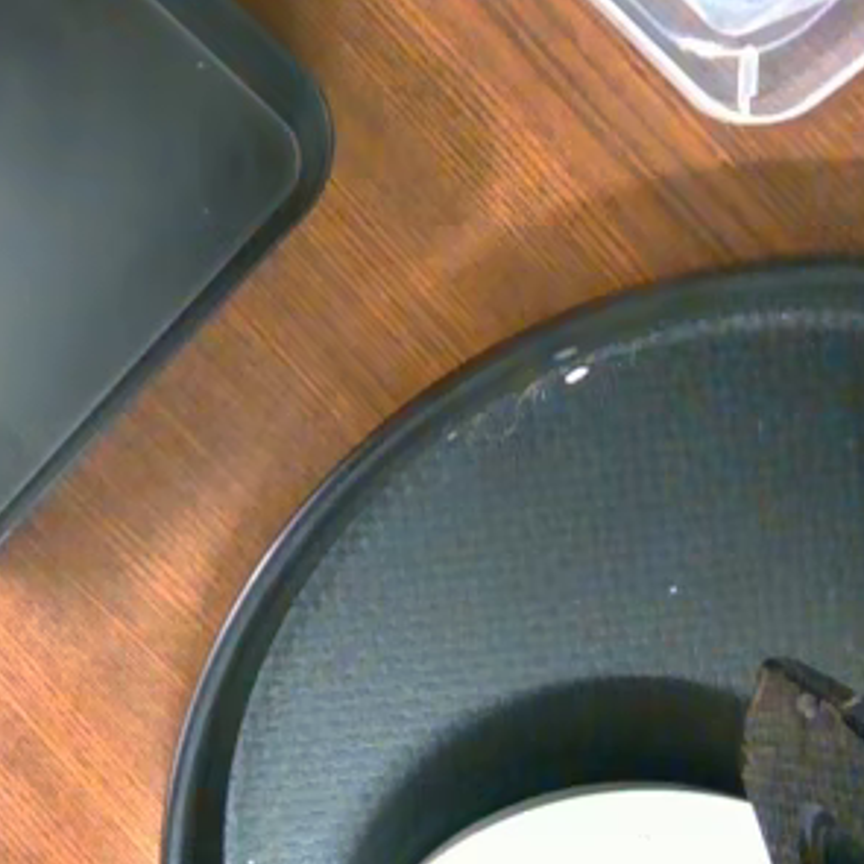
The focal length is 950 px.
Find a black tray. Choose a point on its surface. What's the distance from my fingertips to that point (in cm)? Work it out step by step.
Where the fingertips would meet: pixel (284, 717), depth: about 9.5 cm
Black tray: pixel (812, 464), depth: about 26.6 cm
Forward = object depth - fingertip depth = 26.6 - 9.5 = 17.1 cm
Right of the fingertips: about 14.7 cm
Down from the fingertips: about -1.0 cm
Distance = sqrt(forward^2 + right^2 + down^2) = sqrt(17.1^2 + 14.7^2 + (-1.0)^2) = 22.6 cm
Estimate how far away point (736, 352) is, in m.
0.26
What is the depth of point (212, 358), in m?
0.28
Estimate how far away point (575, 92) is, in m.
0.26
